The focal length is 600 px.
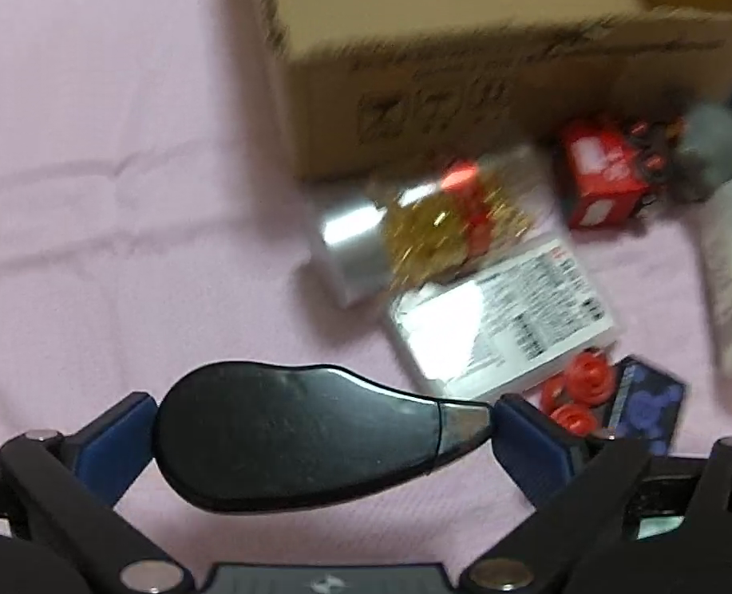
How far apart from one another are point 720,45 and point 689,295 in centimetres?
12.4

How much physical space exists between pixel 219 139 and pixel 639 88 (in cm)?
20.5

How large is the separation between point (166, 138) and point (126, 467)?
194 millimetres

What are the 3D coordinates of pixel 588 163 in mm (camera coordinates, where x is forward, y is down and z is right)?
(242, -56, 97)

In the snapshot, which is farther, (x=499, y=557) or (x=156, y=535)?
(x=156, y=535)

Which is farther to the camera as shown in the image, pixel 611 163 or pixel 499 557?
pixel 611 163

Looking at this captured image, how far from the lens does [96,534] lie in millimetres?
68

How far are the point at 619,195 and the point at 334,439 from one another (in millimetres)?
177

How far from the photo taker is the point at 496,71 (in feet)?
0.731

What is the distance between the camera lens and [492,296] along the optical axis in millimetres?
228

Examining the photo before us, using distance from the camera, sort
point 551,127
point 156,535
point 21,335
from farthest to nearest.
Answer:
point 551,127 > point 21,335 > point 156,535

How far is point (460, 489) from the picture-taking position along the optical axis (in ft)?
0.668

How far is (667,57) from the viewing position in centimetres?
23.6

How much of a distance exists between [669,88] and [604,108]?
0.130ft

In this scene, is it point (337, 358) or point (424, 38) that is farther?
point (337, 358)

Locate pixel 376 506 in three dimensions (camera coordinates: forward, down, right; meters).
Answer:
(0.199, 0.073, 0.004)

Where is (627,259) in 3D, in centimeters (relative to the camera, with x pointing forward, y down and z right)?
(25.1, -1.6, 11.8)

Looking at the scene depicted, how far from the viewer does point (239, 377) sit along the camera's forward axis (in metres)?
0.136

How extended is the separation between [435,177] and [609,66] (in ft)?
0.341

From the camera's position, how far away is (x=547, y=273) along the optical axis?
0.768ft

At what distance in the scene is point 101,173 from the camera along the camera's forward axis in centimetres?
25.9

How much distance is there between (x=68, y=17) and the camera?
31.6 cm

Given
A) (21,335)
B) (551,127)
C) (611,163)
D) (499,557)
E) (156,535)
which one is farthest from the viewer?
(551,127)
